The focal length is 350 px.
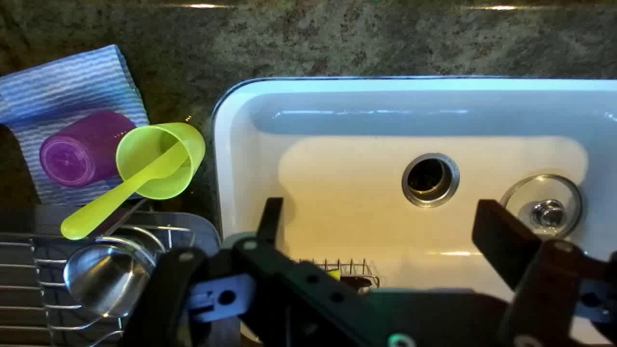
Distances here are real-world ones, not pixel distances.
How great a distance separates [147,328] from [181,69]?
383 millimetres

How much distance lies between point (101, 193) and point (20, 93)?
13.4 centimetres

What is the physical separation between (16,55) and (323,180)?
1.572ft

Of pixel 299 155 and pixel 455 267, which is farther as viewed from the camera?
pixel 455 267

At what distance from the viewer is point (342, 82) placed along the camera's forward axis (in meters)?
0.427

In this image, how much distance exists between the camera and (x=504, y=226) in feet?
0.441

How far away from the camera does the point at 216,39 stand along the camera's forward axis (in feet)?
1.314

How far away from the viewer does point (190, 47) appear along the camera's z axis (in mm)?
403

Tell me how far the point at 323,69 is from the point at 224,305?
341 mm

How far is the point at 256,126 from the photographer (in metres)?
0.601

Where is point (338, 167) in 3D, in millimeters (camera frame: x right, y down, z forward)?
(52, -14, 677)

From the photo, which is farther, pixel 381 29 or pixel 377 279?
pixel 377 279

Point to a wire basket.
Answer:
[355, 270]

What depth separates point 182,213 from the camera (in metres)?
0.428

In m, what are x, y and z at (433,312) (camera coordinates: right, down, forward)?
(0.031, 0.034, 0.089)

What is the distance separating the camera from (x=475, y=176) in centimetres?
69.2

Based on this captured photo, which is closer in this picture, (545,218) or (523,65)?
(523,65)

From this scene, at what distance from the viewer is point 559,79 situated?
1.376 ft
